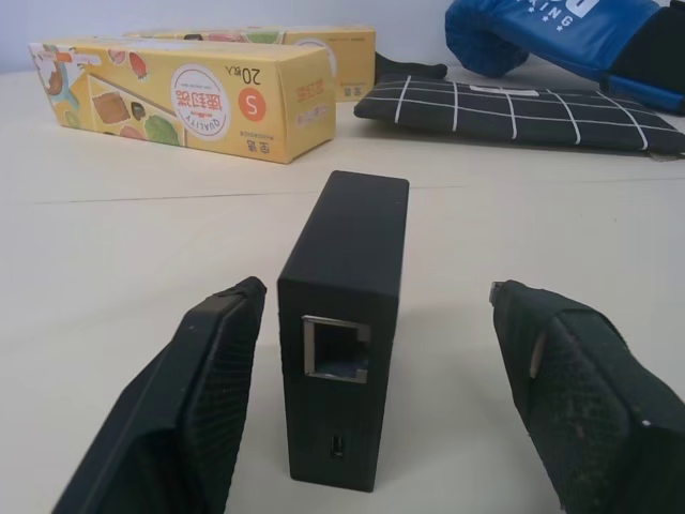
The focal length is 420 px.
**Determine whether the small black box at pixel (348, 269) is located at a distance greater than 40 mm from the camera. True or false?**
true

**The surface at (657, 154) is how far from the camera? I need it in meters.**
0.302 m

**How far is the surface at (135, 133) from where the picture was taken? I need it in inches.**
12.4 in

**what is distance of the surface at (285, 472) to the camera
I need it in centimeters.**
10.0 cm

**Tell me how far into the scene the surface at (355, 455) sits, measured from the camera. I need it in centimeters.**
9.1 cm

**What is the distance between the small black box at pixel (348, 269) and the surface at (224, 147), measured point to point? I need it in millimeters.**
240 mm

